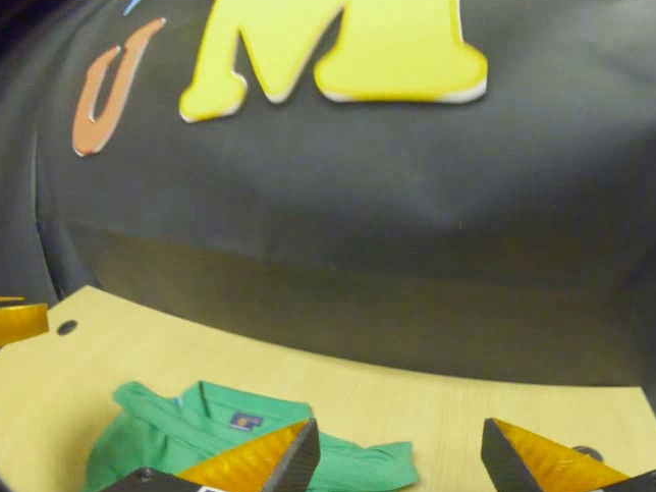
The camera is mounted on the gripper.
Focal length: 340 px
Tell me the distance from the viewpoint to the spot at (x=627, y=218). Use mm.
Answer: It's roughly 181 millimeters from the lens.
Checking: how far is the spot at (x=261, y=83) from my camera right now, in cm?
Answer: Somewhere near 29 centimeters.
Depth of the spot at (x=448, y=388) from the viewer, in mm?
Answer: Estimated at 331 millimeters.
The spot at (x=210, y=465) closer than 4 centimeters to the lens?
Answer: No
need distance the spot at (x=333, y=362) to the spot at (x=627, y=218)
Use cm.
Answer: Just about 38 centimeters.
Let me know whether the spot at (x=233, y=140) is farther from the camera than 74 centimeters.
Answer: No
